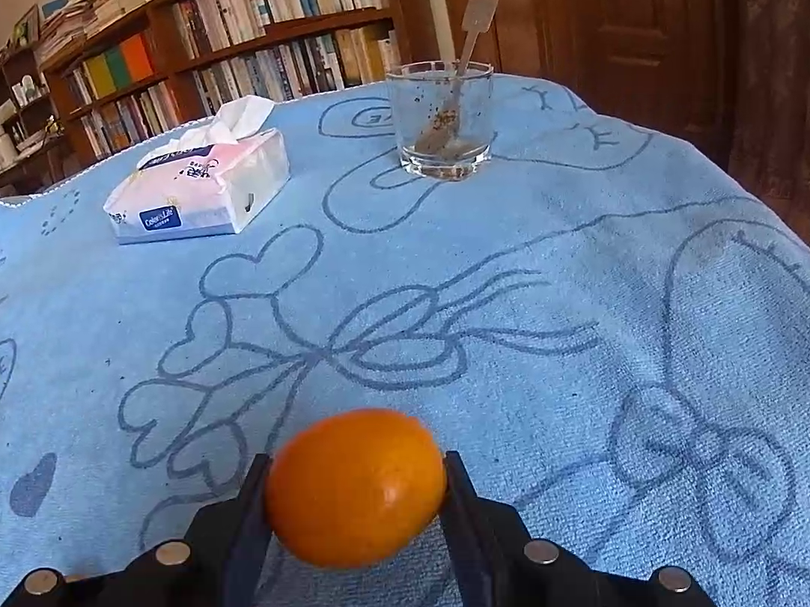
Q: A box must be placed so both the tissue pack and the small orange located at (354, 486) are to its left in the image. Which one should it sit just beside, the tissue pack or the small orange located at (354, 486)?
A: the small orange
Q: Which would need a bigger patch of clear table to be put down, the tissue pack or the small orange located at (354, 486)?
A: the tissue pack
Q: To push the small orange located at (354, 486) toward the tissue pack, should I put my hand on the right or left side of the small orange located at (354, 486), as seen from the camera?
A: right
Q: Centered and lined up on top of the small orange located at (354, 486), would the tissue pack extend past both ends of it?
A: yes
